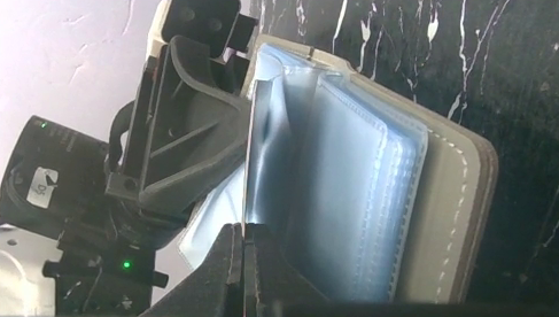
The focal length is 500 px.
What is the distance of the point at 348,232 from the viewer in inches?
4.76

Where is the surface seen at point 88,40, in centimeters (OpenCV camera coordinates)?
(-23.5, -14.4, 60.1)

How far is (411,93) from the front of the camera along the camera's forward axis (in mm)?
165

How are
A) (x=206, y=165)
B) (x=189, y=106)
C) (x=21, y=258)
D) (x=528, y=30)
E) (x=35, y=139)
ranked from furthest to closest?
(x=21, y=258)
(x=35, y=139)
(x=189, y=106)
(x=206, y=165)
(x=528, y=30)

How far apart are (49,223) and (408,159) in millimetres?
281

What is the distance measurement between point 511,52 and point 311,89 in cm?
5.1

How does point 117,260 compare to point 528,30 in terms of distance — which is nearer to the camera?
point 528,30

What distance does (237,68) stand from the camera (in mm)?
276

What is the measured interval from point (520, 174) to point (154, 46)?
0.235 meters

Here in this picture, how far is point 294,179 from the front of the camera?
0.150 m

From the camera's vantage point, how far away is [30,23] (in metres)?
0.583

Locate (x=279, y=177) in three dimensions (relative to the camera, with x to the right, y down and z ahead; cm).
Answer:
(0.0, 0.6, 15.1)

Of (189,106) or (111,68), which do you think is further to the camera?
(111,68)

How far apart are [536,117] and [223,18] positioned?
0.230 meters

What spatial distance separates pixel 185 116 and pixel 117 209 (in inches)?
4.20

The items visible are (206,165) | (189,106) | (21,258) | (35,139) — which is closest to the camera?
(206,165)

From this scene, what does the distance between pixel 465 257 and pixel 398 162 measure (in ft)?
0.075

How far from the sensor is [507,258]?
0.113 meters

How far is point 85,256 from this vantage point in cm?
32.9

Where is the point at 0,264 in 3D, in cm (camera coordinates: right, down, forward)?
(-19.0, 7.2, 32.5)

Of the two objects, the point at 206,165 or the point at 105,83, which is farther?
the point at 105,83

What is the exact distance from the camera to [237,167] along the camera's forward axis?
0.197 m

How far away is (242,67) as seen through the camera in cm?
27.9
